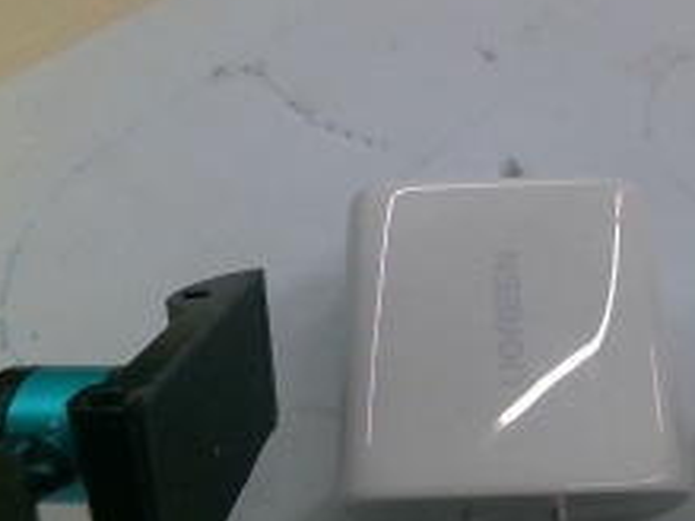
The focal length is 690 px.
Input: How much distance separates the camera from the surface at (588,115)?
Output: 14.9 cm
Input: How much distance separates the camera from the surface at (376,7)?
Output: 17.0 cm
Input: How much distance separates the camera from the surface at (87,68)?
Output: 17.0 cm
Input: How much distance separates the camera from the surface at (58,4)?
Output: 18.2 cm
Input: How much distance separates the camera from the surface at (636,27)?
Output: 15.8 cm
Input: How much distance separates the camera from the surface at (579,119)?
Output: 14.9 cm
